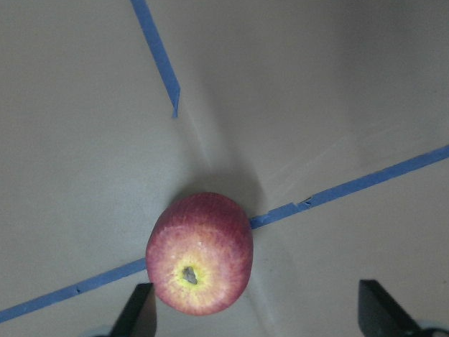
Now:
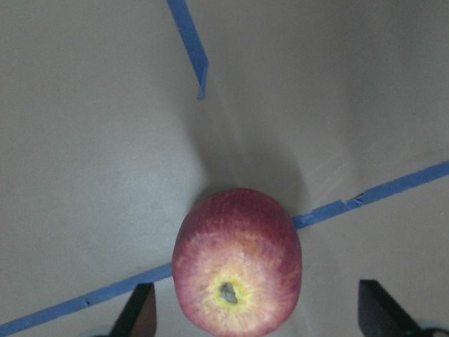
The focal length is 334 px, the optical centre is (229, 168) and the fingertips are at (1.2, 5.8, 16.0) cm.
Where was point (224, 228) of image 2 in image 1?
[186, 222]
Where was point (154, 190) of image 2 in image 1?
[135, 194]
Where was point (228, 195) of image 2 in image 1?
[194, 197]
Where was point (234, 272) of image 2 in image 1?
[194, 257]
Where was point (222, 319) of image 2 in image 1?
[184, 297]
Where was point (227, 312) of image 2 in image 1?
[188, 290]
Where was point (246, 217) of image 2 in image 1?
[205, 214]
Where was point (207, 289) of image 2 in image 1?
[172, 271]
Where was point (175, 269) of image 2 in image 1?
[147, 256]
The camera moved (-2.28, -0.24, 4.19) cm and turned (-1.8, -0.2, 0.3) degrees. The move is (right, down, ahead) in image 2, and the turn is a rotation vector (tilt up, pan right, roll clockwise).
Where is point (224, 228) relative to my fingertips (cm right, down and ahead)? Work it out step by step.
Same point in image 1: (186, 222)
Lens distortion: small
Corrected for the turn = (186, 222) rotated by (1.8, 0.2, -0.3) degrees = (188, 211)
Disparity in x = 188 − 224 = -36 px
Pixels from centre = 188 − 229 = -41 px
Depth = (focal length × move right − pixels from centre × move ahead) / disparity = (334 × (-2.28) − (-41) × 4.19) / (-36) = (-761.52 − (-171.79)) / (-36) = -589.73 / (-36) = 16.4 cm
Right of the camera = (x − centre x) × depth / focal length = (224 − 229) × 16.4 / 334 = -0.2 cm
Down from the camera = (y − centre y) × depth / focal length = (228 − 168) × 16.4 / 334 = 2.9 cm
Offset = (right, down, depth) − fingertips = (-0.2, 2.9, 16.4) − (1.2, 5.8, 16.0) = (-1.4, -2.9, 0.4) cm
Would the fingertips close on that exact spot? no
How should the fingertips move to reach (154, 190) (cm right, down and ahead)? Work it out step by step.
Same point in image 1: (135, 194)
Lens distortion: small, but the parallax is too slight for a reliable depth
Depth ≈ 21.7 cm
Right of the camera = (x − centre x) × depth / focal length = (154 − 229) × 21.7 / 334 = -4.9 cm
Down from the camera = (y − centre y) × depth / focal length = (190 − 168) × 21.7 / 334 = 1.4 cm
Offset = (right, down, depth) − fingertips = (-4.9, 1.4, 21.7) − (1.2, 5.8, 16.0) = (-6.1, -4.4, 5.7) cm
Would the fingertips close on that exact spot? no
